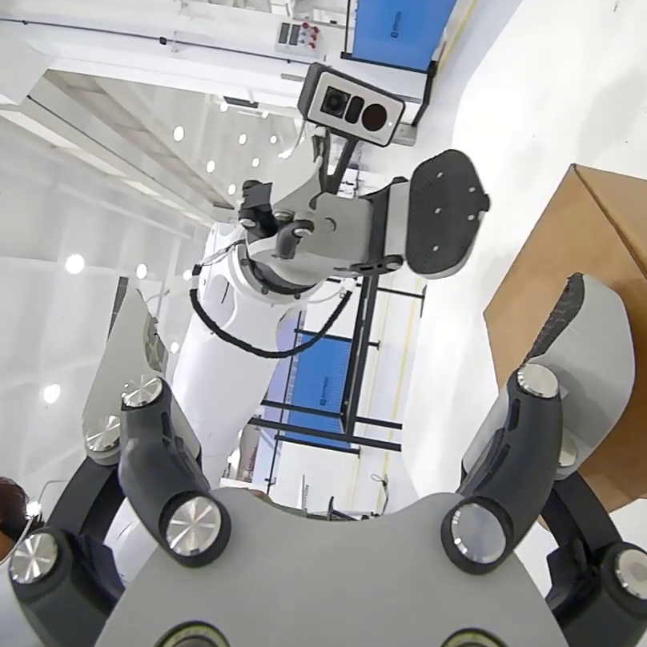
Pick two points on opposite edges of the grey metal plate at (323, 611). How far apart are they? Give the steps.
Actual size ≈ 5.7 cm
Opposite edges: (124, 594), (540, 594)
Size in pixels = 540 − 124 = 416 px
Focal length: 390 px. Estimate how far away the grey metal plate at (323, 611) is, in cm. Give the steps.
Distance from the camera = focal length × actual size / size in pixels = 390 × 5.7 / 416 = 5.3 cm
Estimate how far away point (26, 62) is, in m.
2.68
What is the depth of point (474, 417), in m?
0.36
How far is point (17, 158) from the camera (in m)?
3.16
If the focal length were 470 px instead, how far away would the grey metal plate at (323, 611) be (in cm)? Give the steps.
Distance from the camera = focal length × actual size / size in pixels = 470 × 5.7 / 416 = 6.4 cm
